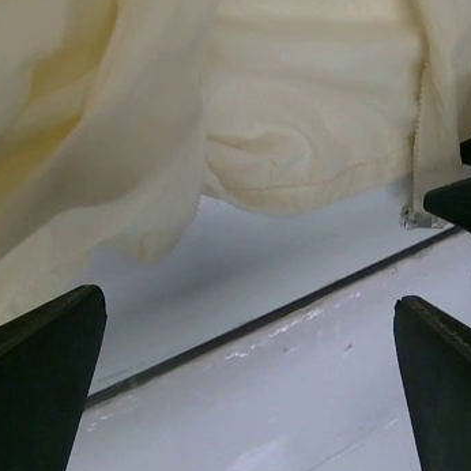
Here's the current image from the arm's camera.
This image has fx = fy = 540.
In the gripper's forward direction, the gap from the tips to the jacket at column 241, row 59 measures 6 inches.
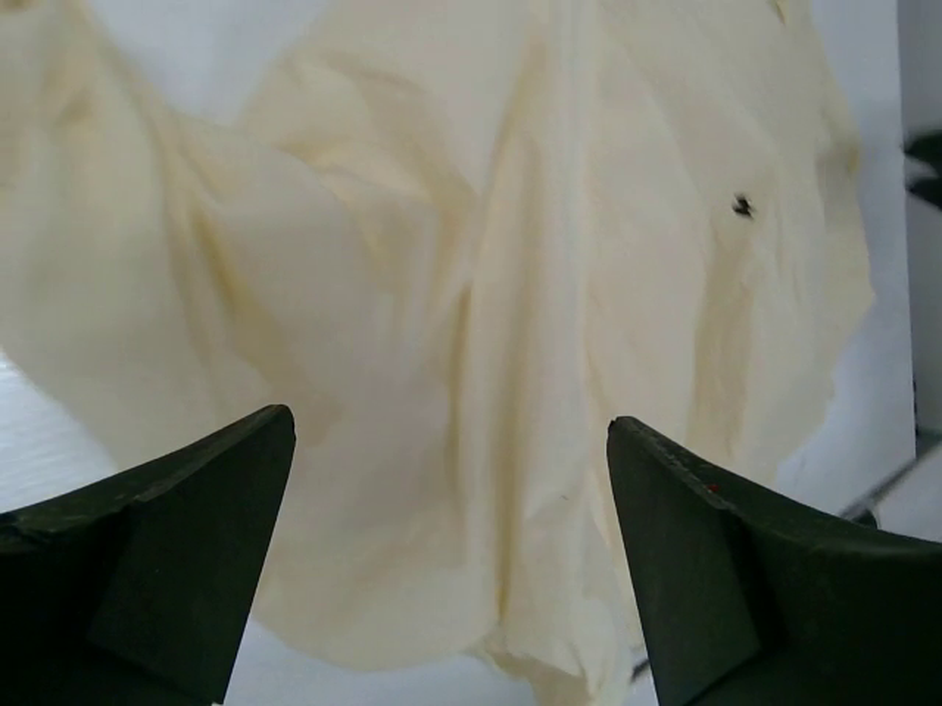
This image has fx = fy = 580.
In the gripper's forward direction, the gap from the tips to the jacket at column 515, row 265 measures 7 inches.
